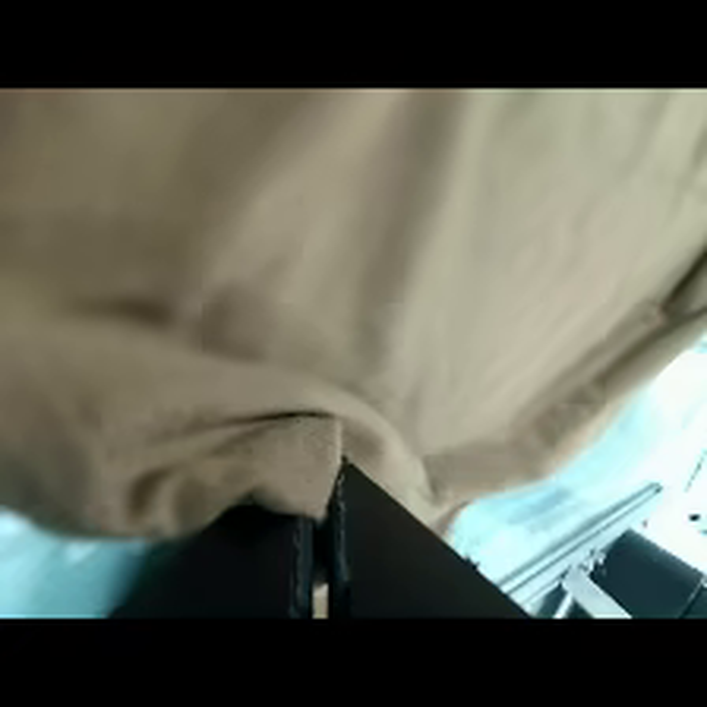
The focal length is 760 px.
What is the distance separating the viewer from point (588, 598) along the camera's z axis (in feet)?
1.873

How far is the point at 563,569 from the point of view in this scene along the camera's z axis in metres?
0.576

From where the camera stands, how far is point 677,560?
63.8cm

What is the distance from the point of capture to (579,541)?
581 mm

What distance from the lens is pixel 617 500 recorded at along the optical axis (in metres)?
0.626

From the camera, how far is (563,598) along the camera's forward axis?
0.598m

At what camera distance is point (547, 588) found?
0.572 meters
